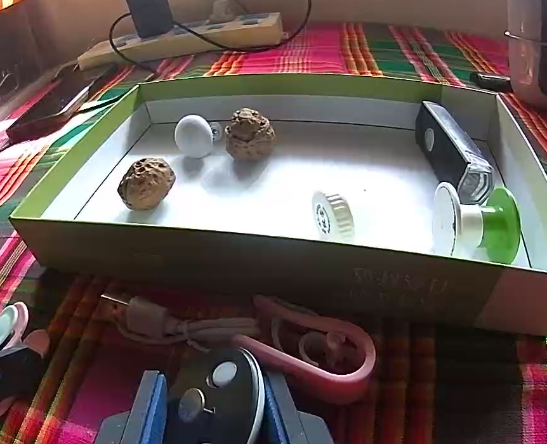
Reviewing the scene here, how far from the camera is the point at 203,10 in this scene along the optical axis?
49.9cm

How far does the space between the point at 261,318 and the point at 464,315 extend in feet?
0.250

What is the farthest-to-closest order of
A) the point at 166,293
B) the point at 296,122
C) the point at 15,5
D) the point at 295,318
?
the point at 15,5
the point at 296,122
the point at 166,293
the point at 295,318

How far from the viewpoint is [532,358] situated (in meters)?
0.121

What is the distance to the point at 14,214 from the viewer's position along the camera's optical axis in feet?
0.506

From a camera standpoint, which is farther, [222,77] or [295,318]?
[222,77]

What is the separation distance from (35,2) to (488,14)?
672mm

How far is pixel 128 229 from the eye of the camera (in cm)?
13.9

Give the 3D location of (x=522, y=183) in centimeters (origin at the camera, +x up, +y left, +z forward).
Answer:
(2.5, -12.8, 17.0)

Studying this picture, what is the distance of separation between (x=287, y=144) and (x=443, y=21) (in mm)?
404

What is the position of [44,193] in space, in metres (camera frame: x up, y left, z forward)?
(0.018, 0.115, 0.175)

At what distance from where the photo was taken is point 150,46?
421 millimetres

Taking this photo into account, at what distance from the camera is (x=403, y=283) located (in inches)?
4.97

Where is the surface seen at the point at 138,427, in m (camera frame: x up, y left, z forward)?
(-0.049, 0.031, 0.079)

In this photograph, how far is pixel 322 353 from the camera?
0.396ft

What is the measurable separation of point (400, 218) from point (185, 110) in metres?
0.166

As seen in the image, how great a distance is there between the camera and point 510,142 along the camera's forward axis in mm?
187

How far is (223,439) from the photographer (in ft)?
0.304

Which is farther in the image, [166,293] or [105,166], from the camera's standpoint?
[105,166]

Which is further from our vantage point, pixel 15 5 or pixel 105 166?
pixel 15 5

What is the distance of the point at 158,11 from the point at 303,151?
32.8 cm

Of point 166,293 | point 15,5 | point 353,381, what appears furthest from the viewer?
point 15,5

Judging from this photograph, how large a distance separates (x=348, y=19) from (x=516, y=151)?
39.2cm
